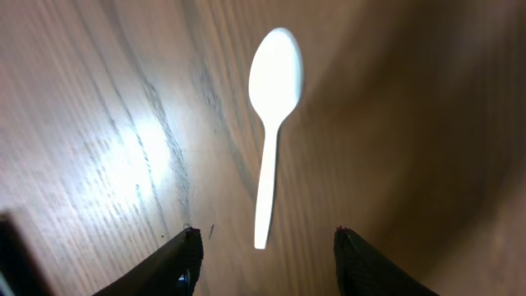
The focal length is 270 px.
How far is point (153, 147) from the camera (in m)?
0.20
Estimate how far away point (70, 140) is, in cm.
19.4
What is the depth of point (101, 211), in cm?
20.9
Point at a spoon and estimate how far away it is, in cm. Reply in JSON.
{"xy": [276, 69], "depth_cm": 18.0}
